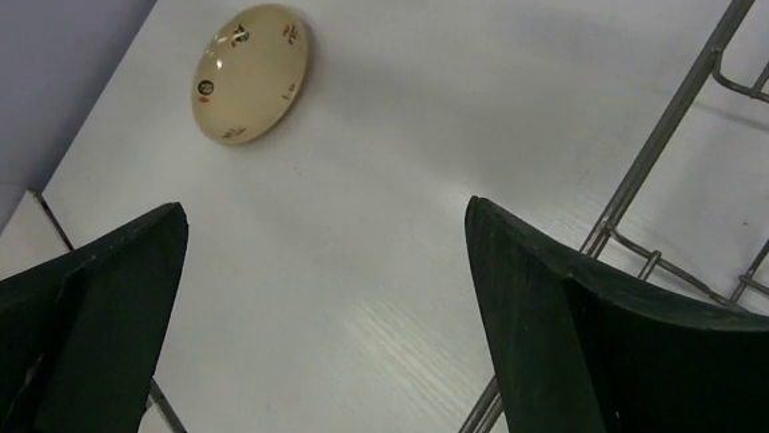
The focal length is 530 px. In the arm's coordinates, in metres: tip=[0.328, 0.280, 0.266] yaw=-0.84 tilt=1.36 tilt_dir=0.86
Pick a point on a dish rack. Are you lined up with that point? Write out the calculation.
Dish rack: at (710, 55)
Spot straight below the gripper: (537, 308)
Offset right in the picture ≈ 0.122 m
Offset up in the picture ≈ 0.107 m
Picture right, in the arm's axes = (cos(yaw), sin(yaw)) = (cos(-0.84), sin(-0.84)) = (0.667, -0.745)
Picture up, in the arm's axes = (-sin(yaw), cos(yaw)) = (0.745, 0.667)
Move = offset right * picture right + offset up * picture up = 0.122 * (0.667, -0.745) + 0.107 * (0.745, 0.667) = (0.161, -0.020) m
Target = tip + move = (0.328, 0.280) + (0.161, -0.020) = (0.489, 0.260) m
Distance to move = sqrt(0.161^2 + (-0.020)^2) = 0.162 m
Lined up (within 0.02 m)? 0.162 >= 0.02, so no
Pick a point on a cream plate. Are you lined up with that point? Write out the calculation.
Cream plate: at (251, 71)
Spot straight below the gripper: (537, 308)
Offset right in the picture ≈ -0.239 m
Offset up in the picture ≈ 0.252 m
Picture right, in the arm's axes = (cos(yaw), sin(yaw)) = (cos(-0.84), sin(-0.84)) = (0.667, -0.745)
Picture up, in the arm's axes = (-sin(yaw), cos(yaw)) = (0.745, 0.667)
Move = offset right * picture right + offset up * picture up = -0.239 * (0.667, -0.745) + 0.252 * (0.745, 0.667) = (0.028, 0.346) m
Target = tip + move = (0.328, 0.280) + (0.028, 0.346) = (0.356, 0.626) m
Distance to move = sqrt(0.028^2 + 0.346^2) = 0.347 m
Lined up (within 0.02 m)? 0.347 >= 0.02, so no
